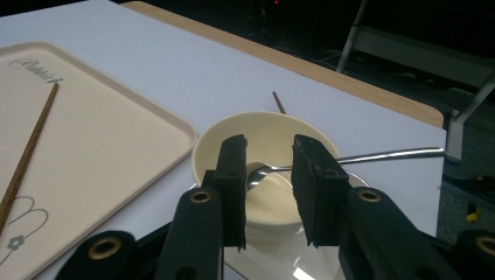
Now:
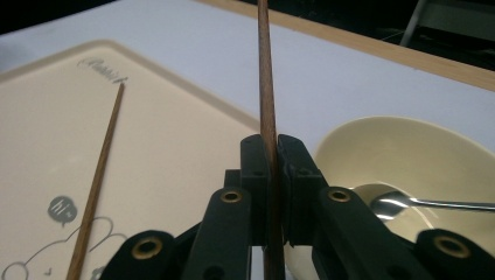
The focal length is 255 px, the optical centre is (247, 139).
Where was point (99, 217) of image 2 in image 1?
[21, 196]
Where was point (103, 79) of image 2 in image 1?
[37, 79]
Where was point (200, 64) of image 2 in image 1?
[135, 70]
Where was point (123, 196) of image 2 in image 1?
[47, 179]
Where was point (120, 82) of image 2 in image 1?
[55, 82]
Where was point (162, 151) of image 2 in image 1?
[90, 142]
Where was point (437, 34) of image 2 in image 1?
[369, 57]
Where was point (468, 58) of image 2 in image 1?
[393, 80]
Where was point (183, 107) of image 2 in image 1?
[114, 106]
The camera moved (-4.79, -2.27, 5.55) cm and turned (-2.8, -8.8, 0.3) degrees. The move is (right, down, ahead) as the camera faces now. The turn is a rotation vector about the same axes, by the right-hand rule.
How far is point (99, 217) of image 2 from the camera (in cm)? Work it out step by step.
Match in image 1: (21, 196)
Lens distortion: small
Without the rotation = (21, 196) rotated by (2.8, 8.8, -0.3) degrees = (85, 178)
Disparity in y = 178 - 217 = -39 px
Pixels from centre = 178 - 139 = 39 px
Depth = (focal length * move down - pixels from centre * move ahead) / disparity = (255 * (-2.27) - 39 * 5.55) / (-39) = (-578.85 - 216.45) / (-39) = -795.3 / (-39) = 20.4 cm
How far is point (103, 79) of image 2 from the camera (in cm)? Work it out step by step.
Match in image 1: (37, 79)
Lens distortion: small
Without the rotation = (37, 79) rotated by (2.8, 8.8, -0.3) degrees = (94, 74)
Disparity in x = 94 - 103 = -9 px, too small to triangulate
Depth ≈ 34.5 cm
